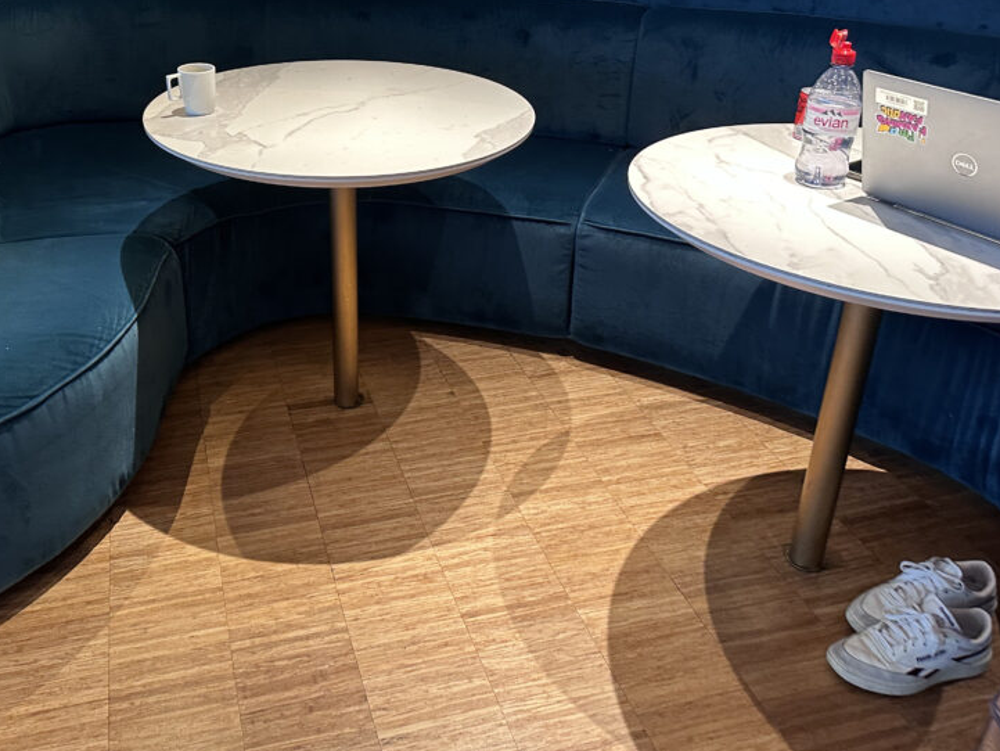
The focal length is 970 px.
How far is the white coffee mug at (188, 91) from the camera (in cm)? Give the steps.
Edge pixels: (192, 62), (192, 116)
Real size across the view ≈ 11.4 cm
Size in the image = 116 − 62 = 54 px
Distance = focal length × real size ÷ size in the image = 970 × 11.4 ÷ 54 = 204.8 cm
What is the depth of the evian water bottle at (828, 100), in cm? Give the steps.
Edge pixels: (846, 30), (815, 188)
Real size across the view ≈ 27.2 cm
Size in the image = √((846 − 815)² + (188 − 30)²) = 161 px
Distance = focal length × real size ÷ size in the image = 970 × 27.2 ÷ 161 = 163.9 cm
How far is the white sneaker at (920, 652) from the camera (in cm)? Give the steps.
Edge pixels: (829, 666), (993, 619)
Real size across the view ≈ 27.8 cm
Size in the image = √((993 − 829)² + (666 − 619)²) = 171 px
Distance = focal length × real size ÷ size in the image = 970 × 27.8 ÷ 171 = 157.7 cm
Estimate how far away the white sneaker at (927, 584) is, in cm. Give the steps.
Edge pixels: (848, 604), (997, 583)
Real size across the view ≈ 25.7 cm
Size in the image = √((997 − 848)² + (604 − 583)²) = 150 px
Distance = focal length × real size ÷ size in the image = 970 × 25.7 ÷ 150 = 166.2 cm
